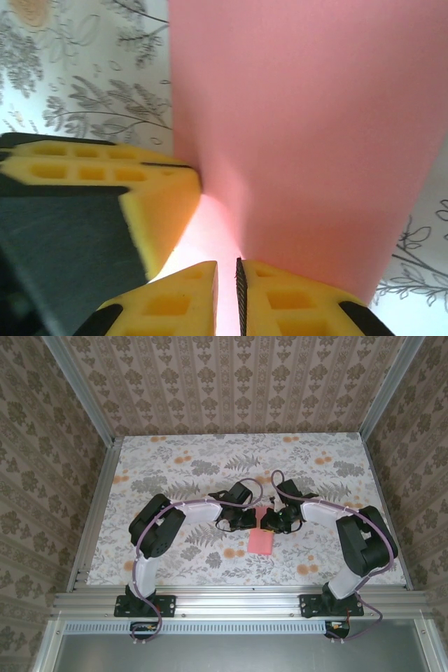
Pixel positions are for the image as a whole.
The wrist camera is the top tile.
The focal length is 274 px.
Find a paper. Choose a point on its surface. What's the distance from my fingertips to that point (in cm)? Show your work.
Where the fingertips would meet: pixel (229, 271), depth ≈ 9.3 cm
Paper: pixel (301, 119), depth ≈ 8.1 cm
Forward = object depth - fingertip depth = 8.1 - 9.3 = -1.2 cm
Right of the fingertips ≈ 2.1 cm
Down from the fingertips ≈ -5.0 cm
Straight-line distance = sqrt(forward^2 + right^2 + down^2) = sqrt((-1.2)^2 + 2.1^2 + (-5.0)^2) = 5.6 cm
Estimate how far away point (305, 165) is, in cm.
8.5
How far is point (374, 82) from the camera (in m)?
0.067
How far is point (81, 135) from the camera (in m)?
0.154
